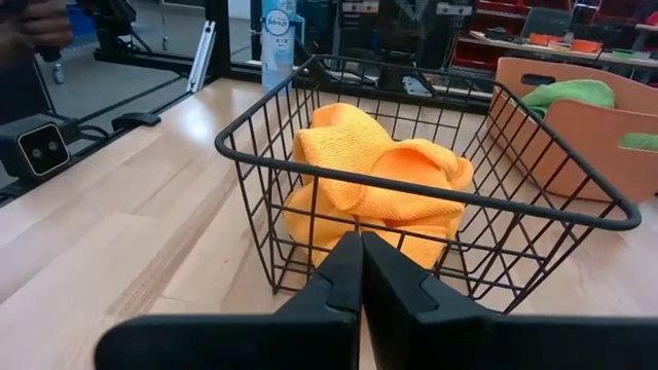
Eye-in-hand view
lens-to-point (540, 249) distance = 0.322 meters
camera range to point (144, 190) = 0.336 meters
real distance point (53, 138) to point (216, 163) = 0.158 meters
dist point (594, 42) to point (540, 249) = 3.045 meters
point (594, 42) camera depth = 2.500 meters
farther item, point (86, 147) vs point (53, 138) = Point (86, 147)
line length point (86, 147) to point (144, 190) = 0.120 meters
